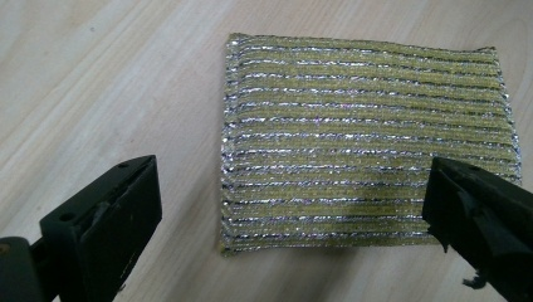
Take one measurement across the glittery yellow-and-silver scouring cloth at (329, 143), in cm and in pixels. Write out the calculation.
Actual size ≈ 13.4 cm
Edge pixels: (223, 143), (517, 143)
Apparent size = 517 − 223 = 294 px
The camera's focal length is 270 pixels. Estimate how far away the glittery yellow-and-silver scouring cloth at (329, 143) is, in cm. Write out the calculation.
Depth = focal length × actual size ÷ apparent size = 270 × 13.4 ÷ 294 = 12.3 cm
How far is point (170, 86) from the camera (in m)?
0.12
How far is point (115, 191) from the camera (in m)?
0.07
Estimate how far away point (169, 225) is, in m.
0.11
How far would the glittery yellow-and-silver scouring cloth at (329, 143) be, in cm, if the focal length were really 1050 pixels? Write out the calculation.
Depth = focal length × actual size ÷ apparent size = 1050 × 13.4 ÷ 294 = 47.9 cm
